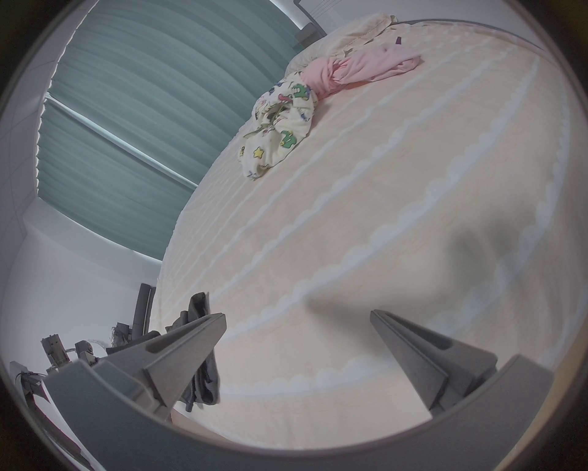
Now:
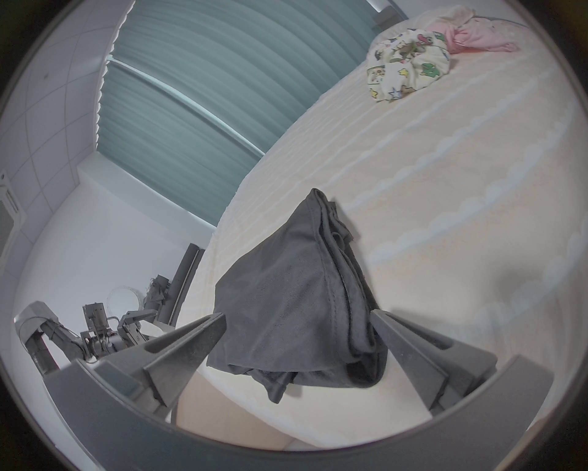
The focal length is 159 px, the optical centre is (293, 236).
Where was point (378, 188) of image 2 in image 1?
[223, 288]
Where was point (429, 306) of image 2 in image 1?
[231, 372]
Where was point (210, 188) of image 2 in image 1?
[149, 224]
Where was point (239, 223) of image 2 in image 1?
[172, 277]
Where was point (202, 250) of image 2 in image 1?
[154, 288]
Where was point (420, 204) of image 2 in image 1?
[234, 311]
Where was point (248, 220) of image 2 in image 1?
[176, 278]
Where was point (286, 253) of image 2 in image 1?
hidden
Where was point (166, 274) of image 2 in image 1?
[125, 321]
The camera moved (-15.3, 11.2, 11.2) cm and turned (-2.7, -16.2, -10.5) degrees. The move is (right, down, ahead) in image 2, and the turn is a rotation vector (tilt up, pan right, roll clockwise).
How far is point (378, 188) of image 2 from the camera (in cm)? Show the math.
In image 1: (223, 288)
Lens distortion: too large to triangulate
Depth by eye ≈ 16.3 cm
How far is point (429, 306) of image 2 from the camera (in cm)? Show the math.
In image 1: (231, 372)
Lens distortion: too large to triangulate
Depth by eye ≈ 7.9 cm
